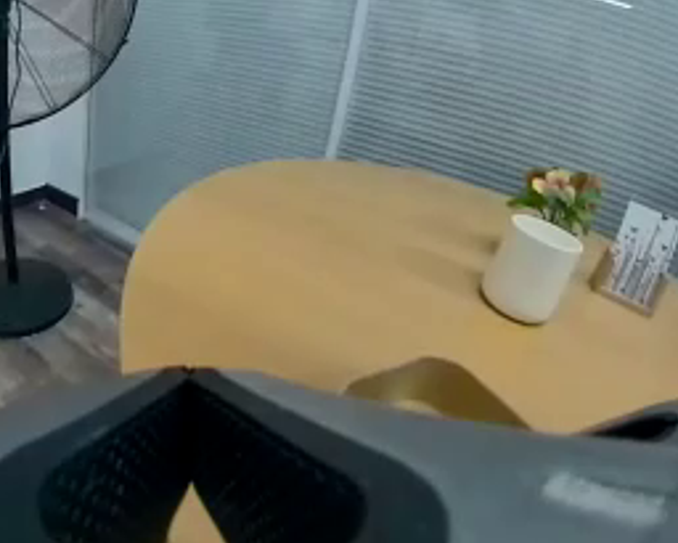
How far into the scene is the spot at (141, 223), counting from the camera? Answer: 1.48 metres
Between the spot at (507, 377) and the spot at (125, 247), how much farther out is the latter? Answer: 1.10 metres
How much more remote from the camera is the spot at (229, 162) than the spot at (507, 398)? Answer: 0.92 metres
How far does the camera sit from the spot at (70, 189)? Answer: 1.48 metres
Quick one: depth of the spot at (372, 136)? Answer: 1.13 metres
